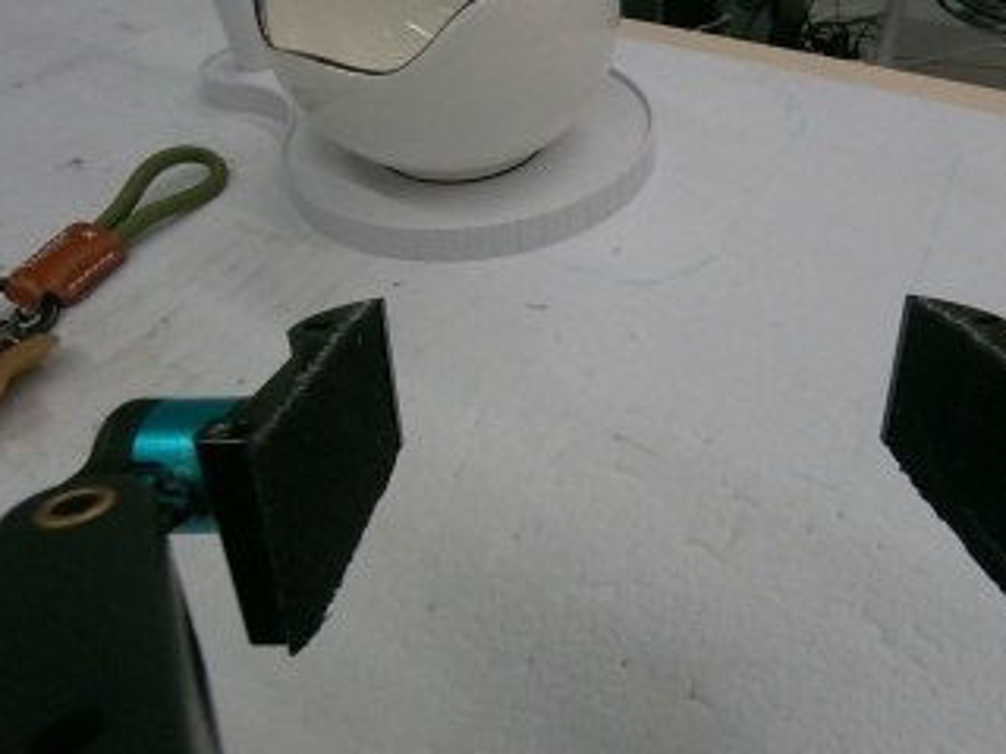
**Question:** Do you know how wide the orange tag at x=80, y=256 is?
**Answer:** 2.4 cm.

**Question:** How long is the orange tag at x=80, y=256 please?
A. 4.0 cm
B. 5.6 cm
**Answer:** A

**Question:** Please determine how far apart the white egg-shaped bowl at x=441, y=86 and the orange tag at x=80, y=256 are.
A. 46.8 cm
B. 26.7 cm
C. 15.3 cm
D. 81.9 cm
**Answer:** C

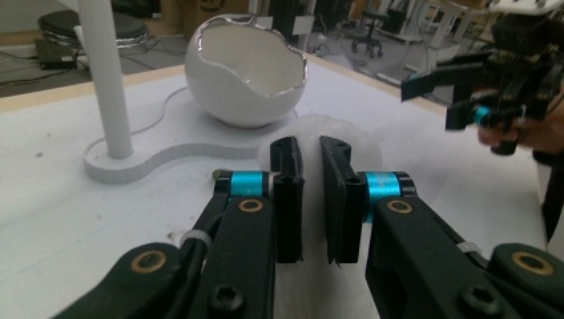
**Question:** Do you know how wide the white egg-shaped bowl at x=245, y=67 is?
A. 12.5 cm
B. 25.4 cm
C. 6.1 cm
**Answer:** A

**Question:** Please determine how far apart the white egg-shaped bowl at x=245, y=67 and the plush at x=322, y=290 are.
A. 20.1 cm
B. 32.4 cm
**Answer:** B

